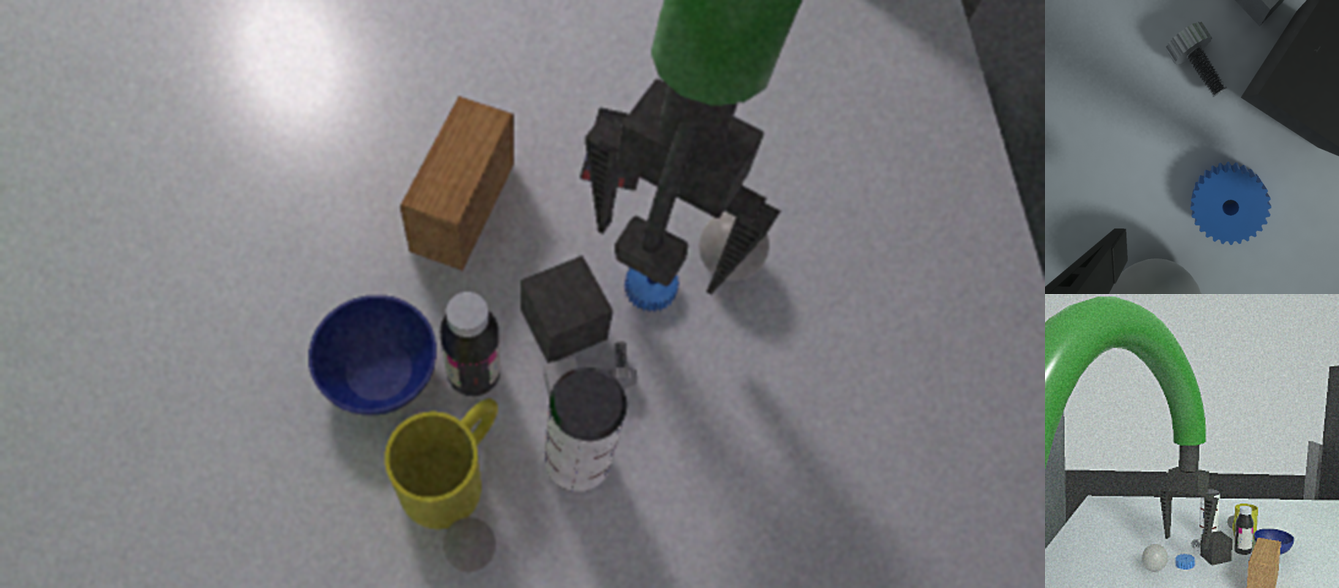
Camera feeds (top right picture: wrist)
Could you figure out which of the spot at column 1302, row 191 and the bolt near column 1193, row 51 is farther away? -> the spot at column 1302, row 191
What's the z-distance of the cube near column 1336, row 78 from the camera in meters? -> approximately 0.09 metres
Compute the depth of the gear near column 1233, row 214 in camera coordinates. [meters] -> approximately 0.15 metres
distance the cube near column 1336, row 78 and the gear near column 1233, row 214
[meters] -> approximately 0.09 metres
